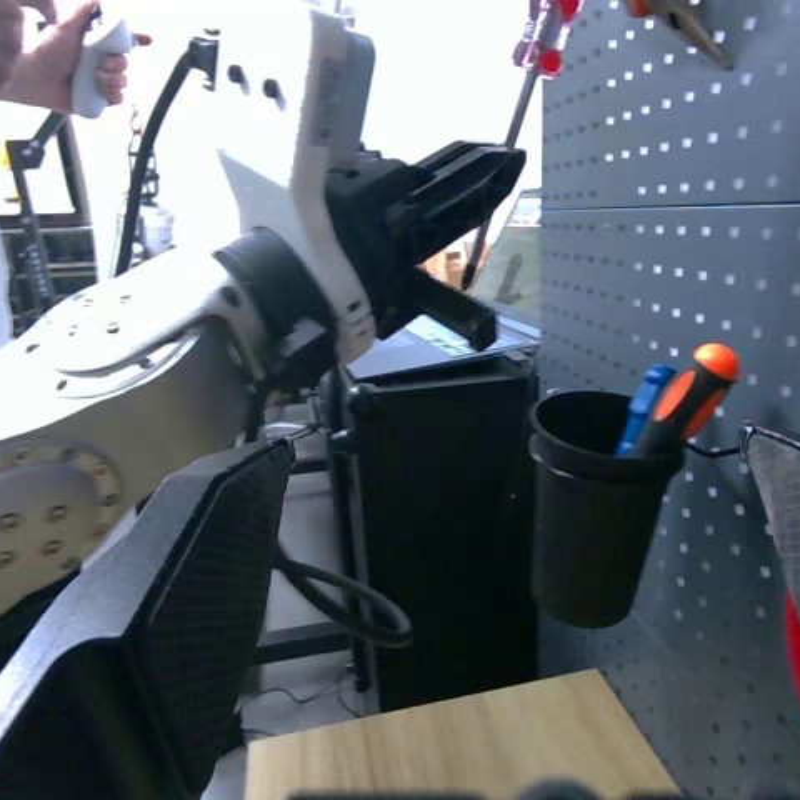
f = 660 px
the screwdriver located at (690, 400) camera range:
34.6 cm.
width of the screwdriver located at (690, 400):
2.8 cm.
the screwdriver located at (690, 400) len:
6.9 cm.
